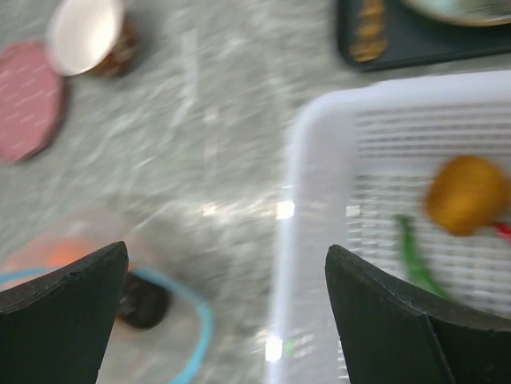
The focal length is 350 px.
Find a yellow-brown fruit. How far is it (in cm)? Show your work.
Location: (469, 193)
Opposite edges: (441, 226), (493, 165)
Span in the image = √((493 − 441)² + (226 − 165)²) = 80 px
True span ≈ 6.1 cm
Distance from the camera = focal length × true span ÷ span in the image = 350 × 6.1 ÷ 80 = 26.7 cm
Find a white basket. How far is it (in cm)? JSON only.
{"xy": [368, 146], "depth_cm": 31.2}
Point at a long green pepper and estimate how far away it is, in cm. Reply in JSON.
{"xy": [419, 277], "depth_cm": 29.8}
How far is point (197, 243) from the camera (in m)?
0.417
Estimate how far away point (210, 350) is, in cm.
39.9
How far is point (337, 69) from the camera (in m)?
0.369
